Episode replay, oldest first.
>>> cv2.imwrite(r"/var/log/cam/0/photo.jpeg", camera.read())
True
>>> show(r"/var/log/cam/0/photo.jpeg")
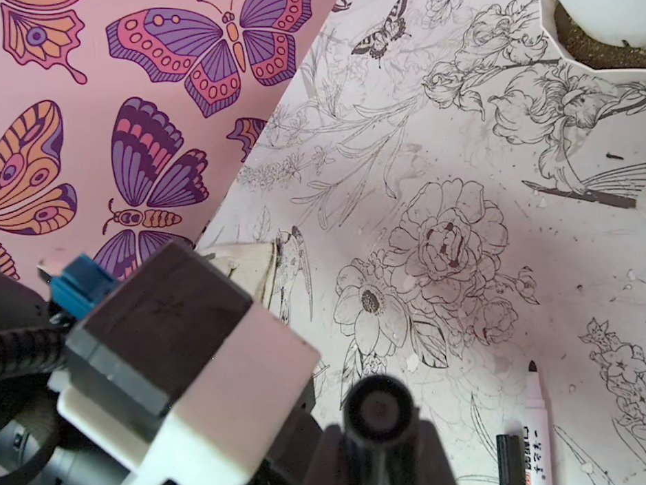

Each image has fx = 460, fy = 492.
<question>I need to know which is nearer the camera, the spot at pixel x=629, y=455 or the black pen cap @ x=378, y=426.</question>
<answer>black pen cap @ x=378, y=426</answer>
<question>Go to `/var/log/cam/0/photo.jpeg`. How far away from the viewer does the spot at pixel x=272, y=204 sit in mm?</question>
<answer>562</answer>
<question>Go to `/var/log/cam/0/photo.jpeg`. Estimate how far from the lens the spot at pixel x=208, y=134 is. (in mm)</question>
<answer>692</answer>
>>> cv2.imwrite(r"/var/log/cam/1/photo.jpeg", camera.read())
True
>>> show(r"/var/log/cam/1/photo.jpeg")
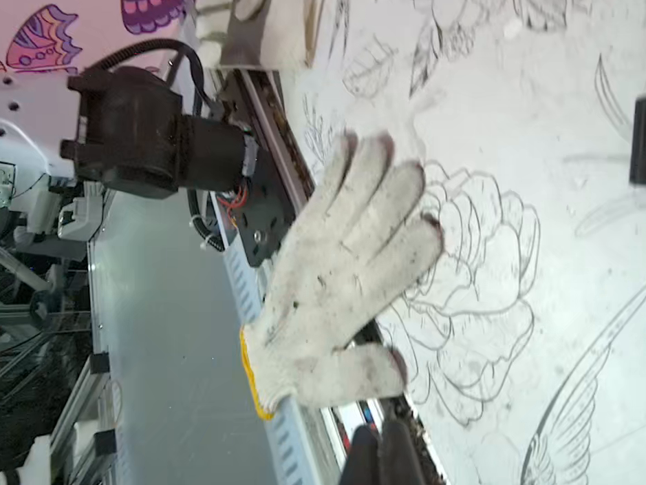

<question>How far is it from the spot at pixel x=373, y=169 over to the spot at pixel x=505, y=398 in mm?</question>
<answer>155</answer>
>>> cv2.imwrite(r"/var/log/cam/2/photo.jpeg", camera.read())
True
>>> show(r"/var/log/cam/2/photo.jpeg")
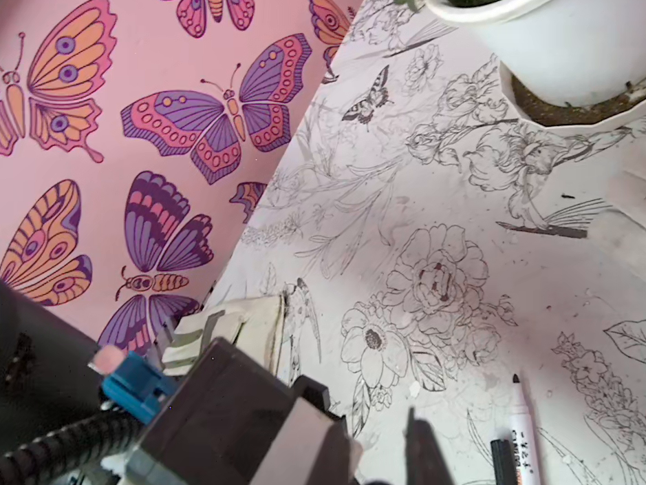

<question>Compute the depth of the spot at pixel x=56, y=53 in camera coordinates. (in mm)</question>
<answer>595</answer>
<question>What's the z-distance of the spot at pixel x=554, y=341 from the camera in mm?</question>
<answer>321</answer>
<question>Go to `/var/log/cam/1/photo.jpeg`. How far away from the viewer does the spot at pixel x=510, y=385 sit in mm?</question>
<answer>233</answer>
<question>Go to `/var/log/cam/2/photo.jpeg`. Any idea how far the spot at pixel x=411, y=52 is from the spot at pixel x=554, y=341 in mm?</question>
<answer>365</answer>
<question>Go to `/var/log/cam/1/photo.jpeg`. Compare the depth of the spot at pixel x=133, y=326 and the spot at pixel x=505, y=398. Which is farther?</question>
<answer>spot at pixel x=133, y=326</answer>
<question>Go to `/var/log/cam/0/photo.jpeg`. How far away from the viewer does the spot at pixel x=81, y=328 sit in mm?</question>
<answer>100</answer>
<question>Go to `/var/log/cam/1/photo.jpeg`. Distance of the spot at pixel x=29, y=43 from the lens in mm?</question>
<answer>632</answer>
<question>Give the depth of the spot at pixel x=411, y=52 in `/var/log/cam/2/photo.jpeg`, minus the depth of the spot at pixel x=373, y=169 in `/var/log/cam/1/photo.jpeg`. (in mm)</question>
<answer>230</answer>
